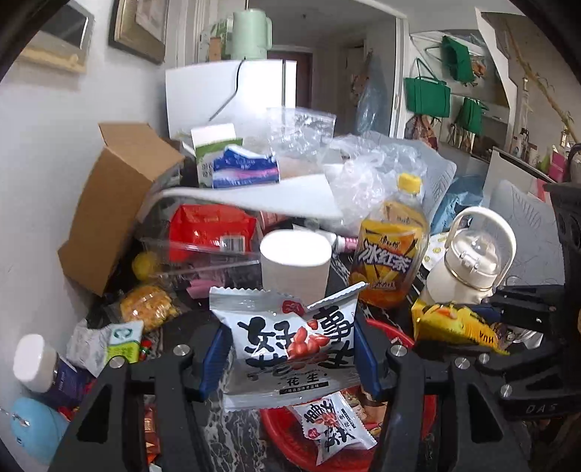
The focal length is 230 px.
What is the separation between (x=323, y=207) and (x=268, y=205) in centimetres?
8.2

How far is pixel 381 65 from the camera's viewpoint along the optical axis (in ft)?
5.10

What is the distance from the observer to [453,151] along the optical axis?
1.63m

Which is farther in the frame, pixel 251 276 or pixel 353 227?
pixel 353 227

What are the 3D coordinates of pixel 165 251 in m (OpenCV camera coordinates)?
(-0.198, 0.022, 0.326)

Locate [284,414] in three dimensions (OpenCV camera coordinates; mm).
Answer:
(-5, 156, 156)

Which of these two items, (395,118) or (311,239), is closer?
(311,239)

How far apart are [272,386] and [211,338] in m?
0.04

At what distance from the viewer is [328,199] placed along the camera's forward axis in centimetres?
38.1

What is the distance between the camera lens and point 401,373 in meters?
0.06

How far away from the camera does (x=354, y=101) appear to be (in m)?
1.97

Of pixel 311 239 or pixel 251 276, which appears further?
pixel 251 276

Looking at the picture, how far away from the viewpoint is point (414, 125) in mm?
1593

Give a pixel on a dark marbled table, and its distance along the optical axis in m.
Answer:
[236, 431], 0.172 m

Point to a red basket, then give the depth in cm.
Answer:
(289, 442), 13.1 cm

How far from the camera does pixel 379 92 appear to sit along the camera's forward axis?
1.67 metres

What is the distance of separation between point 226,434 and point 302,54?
4.09 metres

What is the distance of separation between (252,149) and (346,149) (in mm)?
323

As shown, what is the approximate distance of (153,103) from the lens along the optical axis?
681 millimetres
